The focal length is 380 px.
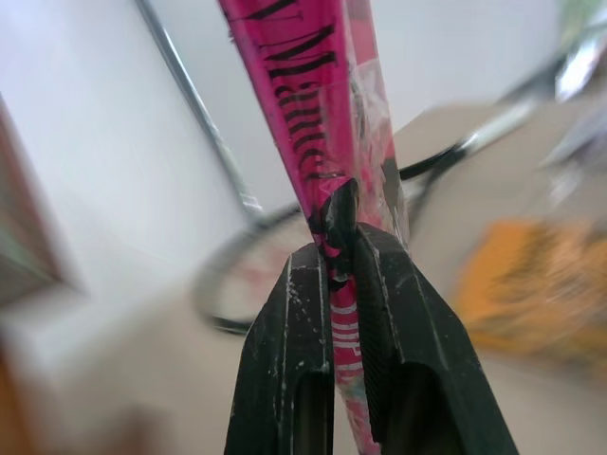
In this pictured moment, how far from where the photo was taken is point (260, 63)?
7.1 cm

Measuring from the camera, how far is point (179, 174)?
84.1cm

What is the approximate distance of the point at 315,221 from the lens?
0.09 m

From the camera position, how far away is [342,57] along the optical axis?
0.07 metres

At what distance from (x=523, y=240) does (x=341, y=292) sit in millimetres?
341

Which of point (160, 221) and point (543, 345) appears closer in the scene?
point (543, 345)

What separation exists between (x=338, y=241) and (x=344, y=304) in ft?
0.06

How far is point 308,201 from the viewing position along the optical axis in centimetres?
8.5

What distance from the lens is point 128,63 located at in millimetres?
783

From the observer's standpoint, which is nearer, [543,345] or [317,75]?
[317,75]

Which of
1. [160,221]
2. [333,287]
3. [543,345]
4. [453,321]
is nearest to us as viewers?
[453,321]

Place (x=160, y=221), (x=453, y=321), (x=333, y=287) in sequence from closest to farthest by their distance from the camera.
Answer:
(x=453, y=321) → (x=333, y=287) → (x=160, y=221)

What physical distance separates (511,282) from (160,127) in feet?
2.46

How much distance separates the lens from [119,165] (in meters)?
0.79

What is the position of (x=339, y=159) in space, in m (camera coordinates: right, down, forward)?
(0.008, -0.015, 0.082)

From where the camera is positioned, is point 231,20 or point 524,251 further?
point 524,251

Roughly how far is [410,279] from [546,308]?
11.18 inches

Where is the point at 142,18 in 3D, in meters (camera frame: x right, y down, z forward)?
(-0.338, -0.444, 0.778)

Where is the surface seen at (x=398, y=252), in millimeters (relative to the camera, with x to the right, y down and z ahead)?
(20, 5, 77)

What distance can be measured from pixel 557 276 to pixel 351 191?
1.011 feet

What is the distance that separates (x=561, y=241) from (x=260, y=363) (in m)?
0.37

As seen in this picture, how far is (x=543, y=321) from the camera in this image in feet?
0.93

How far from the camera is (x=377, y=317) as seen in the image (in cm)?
6.5
